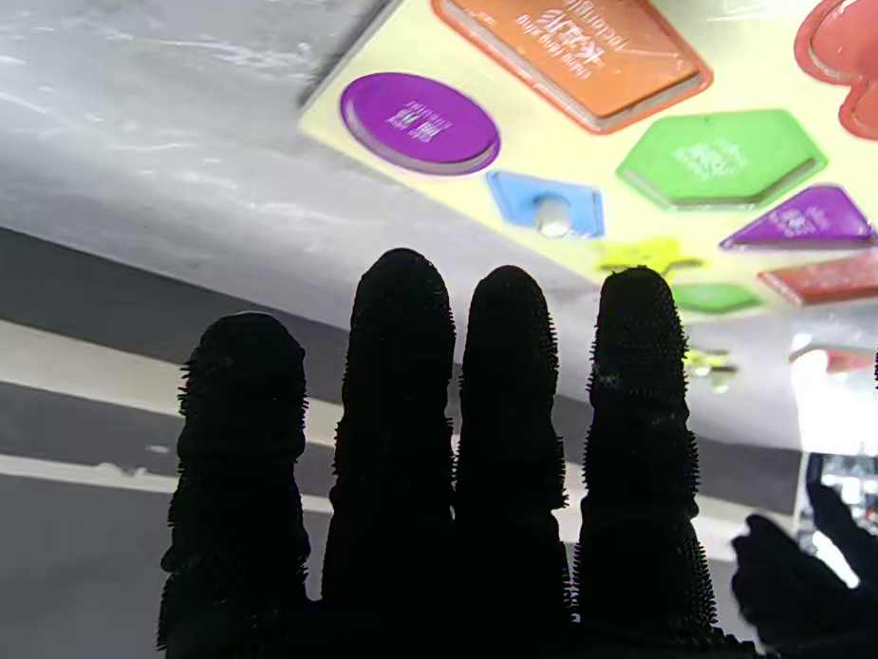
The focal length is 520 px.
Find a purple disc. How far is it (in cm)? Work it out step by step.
Location: (414, 121)
Opposite edges: (341, 101), (499, 146)
Span in pixels = sqrt((499 - 341)^2 + (146 - 101)^2) = 164 px
Physical span: about 4.9 cm
Depth = focal length * physical span / span in pixels = 520 * 4.9 / 164 = 15.5 cm
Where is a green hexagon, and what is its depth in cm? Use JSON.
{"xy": [722, 159], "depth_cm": 15.0}
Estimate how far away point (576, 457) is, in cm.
67.4
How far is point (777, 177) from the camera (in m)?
0.15
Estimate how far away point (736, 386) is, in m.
0.46
